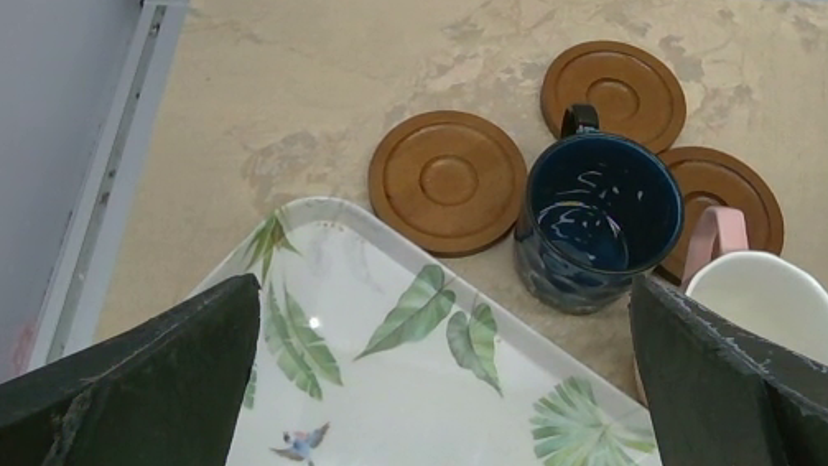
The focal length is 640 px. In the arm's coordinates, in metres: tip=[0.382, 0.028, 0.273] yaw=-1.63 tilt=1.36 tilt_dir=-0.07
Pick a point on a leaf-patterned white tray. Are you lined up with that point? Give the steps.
Leaf-patterned white tray: pixel (418, 427)
Where the gripper would land, going straight down: (432, 444)
Offset right in the picture ≈ -0.008 m
Offset up in the picture ≈ 0.009 m
Picture right, in the arm's axes = (cos(yaw), sin(yaw)) = (cos(-1.63), sin(-1.63)) = (-0.059, -0.998)
Picture up, in the arm's axes = (-sin(yaw), cos(yaw)) = (0.998, -0.059)
Move = offset right × picture right + offset up × picture up = -0.008 × (-0.059, -0.998) + 0.009 × (0.998, -0.059) = (0.009, 0.007) m
Target = tip + move = (0.382, 0.028) + (0.009, 0.007) = (0.391, 0.035) m
Distance to move = √(0.009² + 0.007²) = 0.011 m
Lined up (within 0.02 m)? 0.011 < 0.02, so yes
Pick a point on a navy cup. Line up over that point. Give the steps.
Navy cup: pixel (600, 223)
Where the gripper would land, going straight down: (432, 444)
Offset right in the picture ≈ 0.104 m
Offset up in the picture ≈ 0.133 m
Picture right, in the arm's axes = (cos(yaw), sin(yaw)) = (cos(-1.63), sin(-1.63)) = (-0.059, -0.998)
Picture up, in the arm's axes = (-sin(yaw), cos(yaw)) = (0.998, -0.059)
Move = offset right × picture right + offset up × picture up = 0.104 × (-0.059, -0.998) + 0.133 × (0.998, -0.059) = (0.127, -0.112) m
Target = tip + move = (0.382, 0.028) + (0.127, -0.112) = (0.509, -0.084) m
Distance to move = √(0.127² + (-0.112)²) = 0.169 m
Already lined up (within 0.02 m)? 0.169 ≥ 0.02, so no
